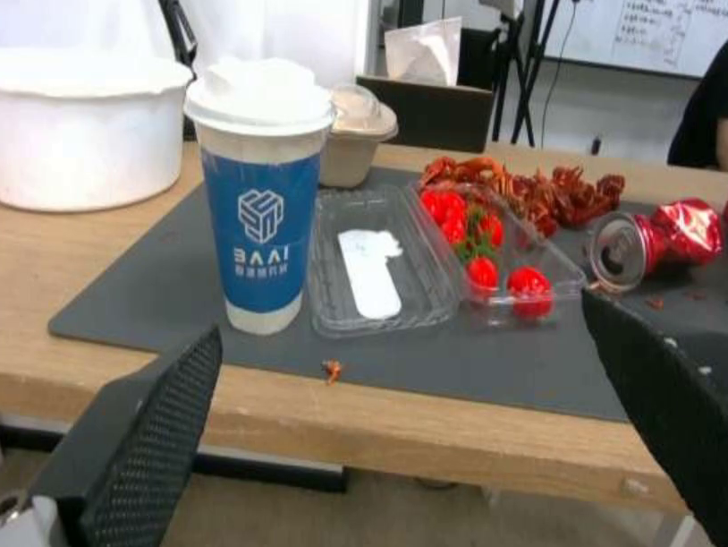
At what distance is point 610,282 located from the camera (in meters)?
0.408

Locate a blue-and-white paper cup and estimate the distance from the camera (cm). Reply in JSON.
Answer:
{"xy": [260, 200], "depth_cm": 25.8}

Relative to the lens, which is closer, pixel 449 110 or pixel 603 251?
pixel 603 251

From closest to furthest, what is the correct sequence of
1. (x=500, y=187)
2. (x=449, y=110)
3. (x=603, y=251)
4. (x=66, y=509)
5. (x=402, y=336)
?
1. (x=66, y=509)
2. (x=402, y=336)
3. (x=603, y=251)
4. (x=500, y=187)
5. (x=449, y=110)

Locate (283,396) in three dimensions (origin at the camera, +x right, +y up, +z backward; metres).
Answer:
(-0.048, -0.055, -0.258)

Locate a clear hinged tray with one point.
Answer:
[380, 267]

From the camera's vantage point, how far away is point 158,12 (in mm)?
813

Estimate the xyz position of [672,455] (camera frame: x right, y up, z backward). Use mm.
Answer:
(63, -28, -88)

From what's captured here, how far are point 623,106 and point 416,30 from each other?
2.596 metres

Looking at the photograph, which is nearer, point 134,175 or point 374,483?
point 134,175

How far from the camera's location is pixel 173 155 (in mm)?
488

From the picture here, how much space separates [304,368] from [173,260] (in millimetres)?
164

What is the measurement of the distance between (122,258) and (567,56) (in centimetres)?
268.4

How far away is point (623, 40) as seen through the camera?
244.3cm

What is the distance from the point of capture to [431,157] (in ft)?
2.343

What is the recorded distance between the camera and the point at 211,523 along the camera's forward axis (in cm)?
110.1

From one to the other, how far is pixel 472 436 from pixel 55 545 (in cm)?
21.8

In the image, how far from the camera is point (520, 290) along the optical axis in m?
0.336

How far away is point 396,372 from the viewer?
0.283 m
